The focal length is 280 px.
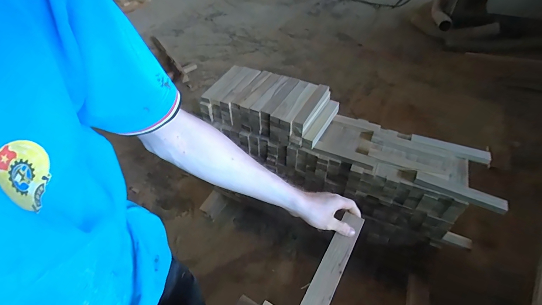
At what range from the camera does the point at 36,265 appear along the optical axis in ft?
0.676

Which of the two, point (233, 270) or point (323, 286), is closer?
point (323, 286)

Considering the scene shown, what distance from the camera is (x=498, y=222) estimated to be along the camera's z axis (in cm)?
142.3

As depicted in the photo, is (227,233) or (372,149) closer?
(372,149)

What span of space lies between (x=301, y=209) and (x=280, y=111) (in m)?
0.531

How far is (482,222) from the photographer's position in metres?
1.461

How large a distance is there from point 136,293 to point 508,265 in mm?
1624

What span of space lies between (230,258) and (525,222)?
4.674ft

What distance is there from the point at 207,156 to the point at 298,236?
3.466 feet

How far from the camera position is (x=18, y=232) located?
183 millimetres

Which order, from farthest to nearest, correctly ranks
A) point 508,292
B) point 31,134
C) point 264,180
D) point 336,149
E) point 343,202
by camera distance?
point 508,292
point 336,149
point 343,202
point 264,180
point 31,134

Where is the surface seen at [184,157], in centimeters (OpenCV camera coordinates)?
(-12.5, 0.7, 40.8)

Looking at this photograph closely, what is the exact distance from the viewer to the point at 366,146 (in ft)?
3.358

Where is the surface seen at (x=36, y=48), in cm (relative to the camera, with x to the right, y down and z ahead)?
(-15.8, -7.0, 19.1)

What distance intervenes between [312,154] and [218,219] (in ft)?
2.511

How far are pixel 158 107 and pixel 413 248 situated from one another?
3.855 ft

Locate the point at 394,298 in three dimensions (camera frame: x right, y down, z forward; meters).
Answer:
(0.501, 0.590, 1.157)

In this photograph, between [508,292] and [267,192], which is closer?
[267,192]

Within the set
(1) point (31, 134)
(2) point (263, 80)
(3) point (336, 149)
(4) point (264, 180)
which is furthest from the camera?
(2) point (263, 80)

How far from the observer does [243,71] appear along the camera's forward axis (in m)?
1.177

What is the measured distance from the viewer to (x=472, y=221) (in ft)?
4.864

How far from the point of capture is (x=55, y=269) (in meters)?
0.228

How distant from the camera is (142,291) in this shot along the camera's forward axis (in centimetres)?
40.3
